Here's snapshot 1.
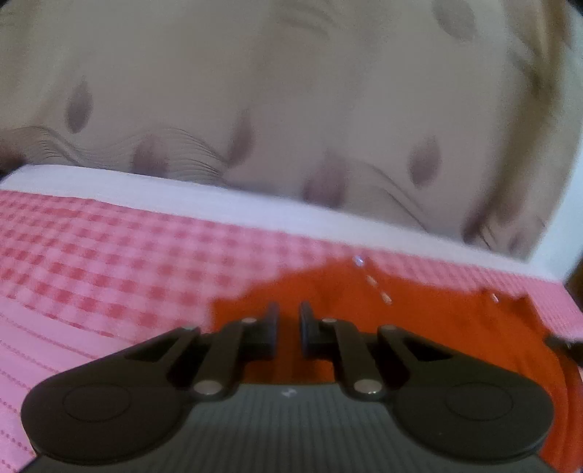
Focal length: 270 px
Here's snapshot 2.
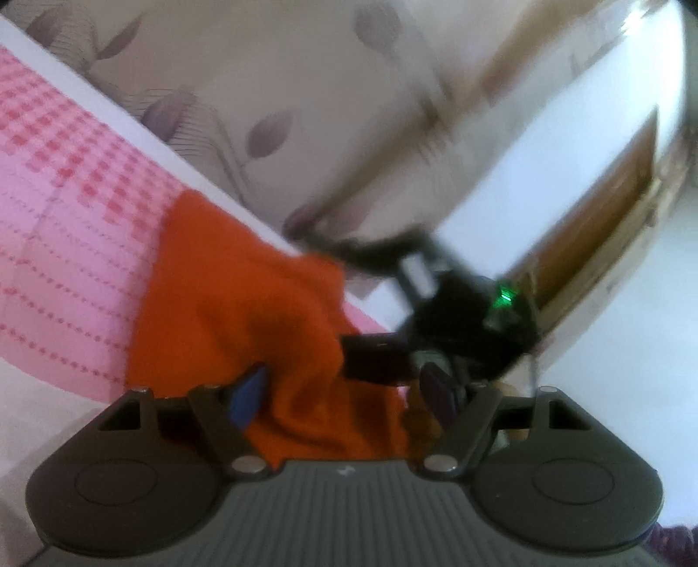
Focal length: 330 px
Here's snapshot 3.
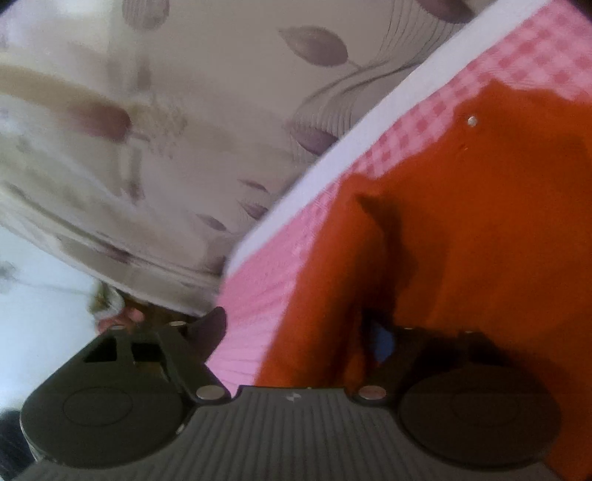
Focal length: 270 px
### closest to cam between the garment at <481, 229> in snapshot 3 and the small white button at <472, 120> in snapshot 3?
garment

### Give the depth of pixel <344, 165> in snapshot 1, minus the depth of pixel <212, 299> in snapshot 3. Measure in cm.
-81.9

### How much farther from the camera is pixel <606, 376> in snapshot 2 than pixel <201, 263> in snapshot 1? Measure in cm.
100.0

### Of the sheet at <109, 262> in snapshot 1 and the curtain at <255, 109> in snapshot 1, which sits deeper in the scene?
curtain

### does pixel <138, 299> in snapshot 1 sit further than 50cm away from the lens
No.

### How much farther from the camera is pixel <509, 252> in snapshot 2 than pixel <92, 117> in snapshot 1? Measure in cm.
61.8

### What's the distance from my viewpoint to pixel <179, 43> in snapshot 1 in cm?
22.8

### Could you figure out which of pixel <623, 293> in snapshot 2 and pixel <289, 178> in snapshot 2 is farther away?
pixel <623, 293> in snapshot 2

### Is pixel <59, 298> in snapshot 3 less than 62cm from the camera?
No.

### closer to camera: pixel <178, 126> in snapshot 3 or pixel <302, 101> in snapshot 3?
pixel <302, 101> in snapshot 3

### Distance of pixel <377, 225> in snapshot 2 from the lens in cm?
59.8

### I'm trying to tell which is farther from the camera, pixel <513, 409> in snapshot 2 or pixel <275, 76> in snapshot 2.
pixel <275, 76> in snapshot 2

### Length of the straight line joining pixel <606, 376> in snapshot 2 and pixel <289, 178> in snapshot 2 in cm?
171.8

